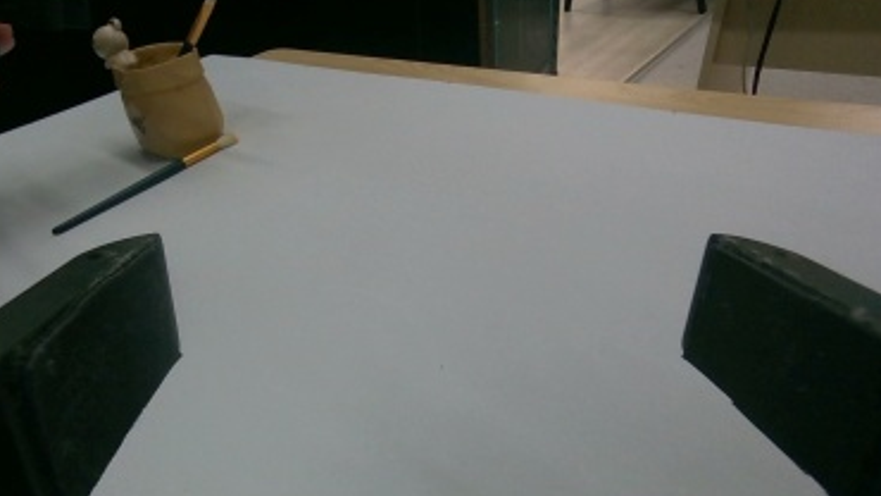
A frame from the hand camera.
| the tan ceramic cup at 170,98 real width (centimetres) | 7.3 |
